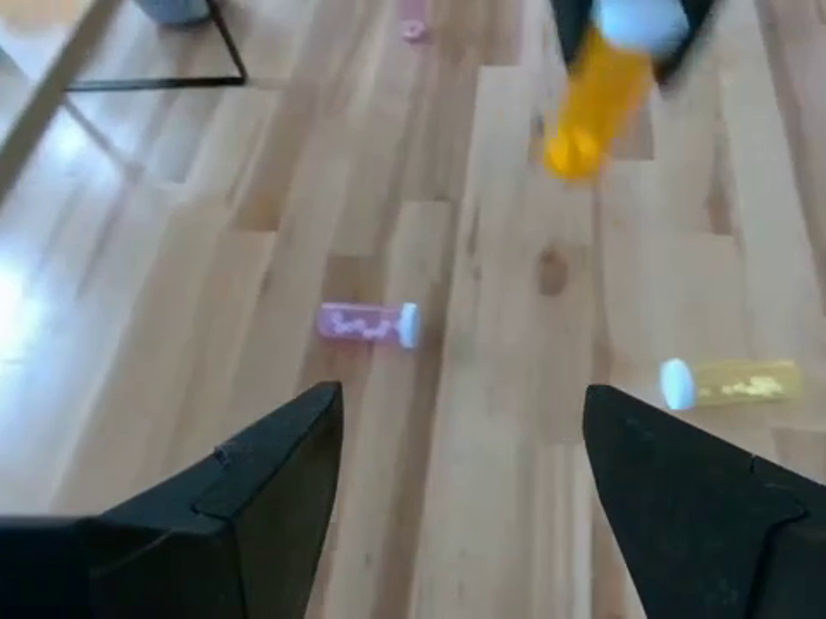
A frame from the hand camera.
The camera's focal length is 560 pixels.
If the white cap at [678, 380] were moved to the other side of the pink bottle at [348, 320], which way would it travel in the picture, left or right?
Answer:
left
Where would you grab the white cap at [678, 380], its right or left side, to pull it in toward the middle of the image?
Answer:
left
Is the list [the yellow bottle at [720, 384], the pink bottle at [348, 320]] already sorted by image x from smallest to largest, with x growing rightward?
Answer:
no
